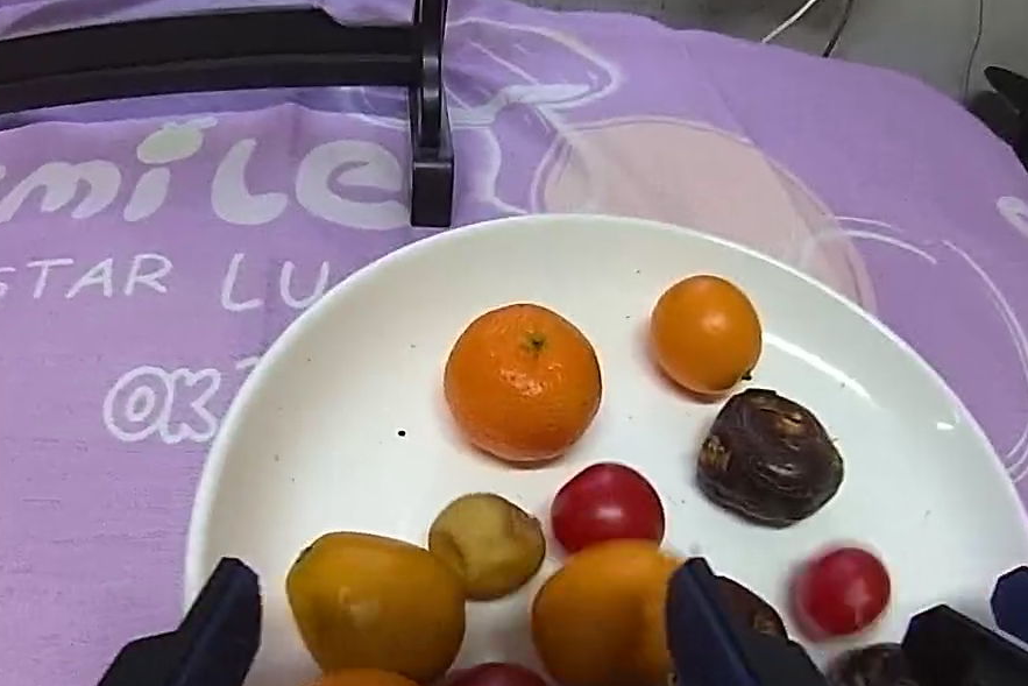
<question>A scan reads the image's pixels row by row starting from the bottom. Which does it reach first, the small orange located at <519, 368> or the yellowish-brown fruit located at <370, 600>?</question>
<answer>the yellowish-brown fruit</answer>
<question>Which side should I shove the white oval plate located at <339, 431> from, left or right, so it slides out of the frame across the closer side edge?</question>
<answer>right</answer>
